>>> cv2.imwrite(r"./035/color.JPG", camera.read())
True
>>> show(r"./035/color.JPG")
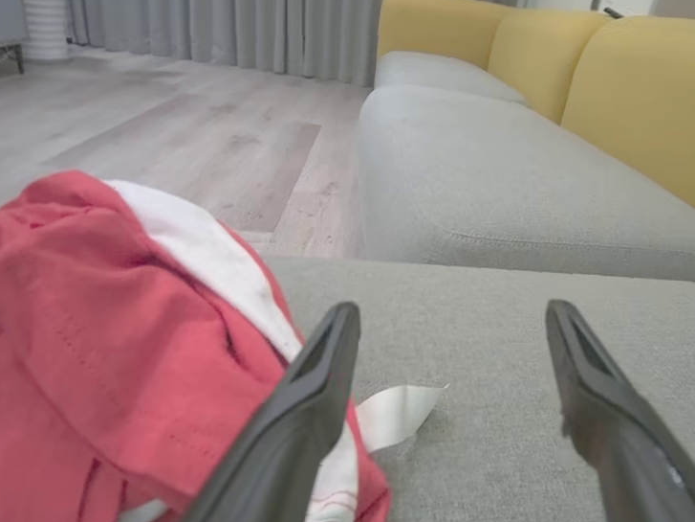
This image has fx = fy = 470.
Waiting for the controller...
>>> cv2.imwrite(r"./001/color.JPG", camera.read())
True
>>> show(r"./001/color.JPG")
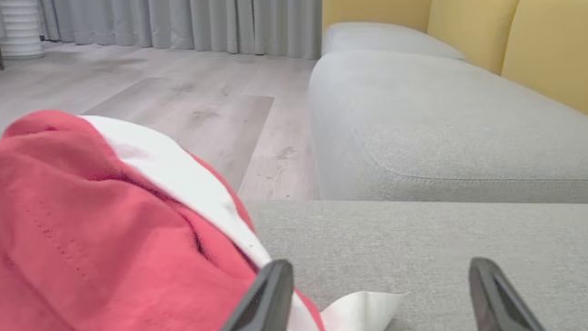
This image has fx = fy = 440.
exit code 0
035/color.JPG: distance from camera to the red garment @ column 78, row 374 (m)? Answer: 0.15 metres
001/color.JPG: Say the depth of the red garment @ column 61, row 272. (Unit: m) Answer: 0.14 metres
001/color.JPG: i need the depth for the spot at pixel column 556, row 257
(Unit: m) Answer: 0.29 metres
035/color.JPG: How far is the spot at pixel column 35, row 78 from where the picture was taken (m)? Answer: 2.52 metres
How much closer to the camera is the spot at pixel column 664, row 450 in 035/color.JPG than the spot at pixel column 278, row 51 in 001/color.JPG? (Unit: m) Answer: 3.58 metres
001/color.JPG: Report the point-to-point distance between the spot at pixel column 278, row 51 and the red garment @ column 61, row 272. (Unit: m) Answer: 3.61 metres
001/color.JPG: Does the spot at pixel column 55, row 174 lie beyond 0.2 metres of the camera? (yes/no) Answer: No
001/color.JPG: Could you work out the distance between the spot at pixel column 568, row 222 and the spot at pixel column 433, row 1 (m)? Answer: 2.44 metres
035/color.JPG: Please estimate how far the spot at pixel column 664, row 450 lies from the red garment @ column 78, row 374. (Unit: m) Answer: 0.15 metres
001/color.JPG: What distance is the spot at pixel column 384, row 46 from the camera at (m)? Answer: 1.78 metres
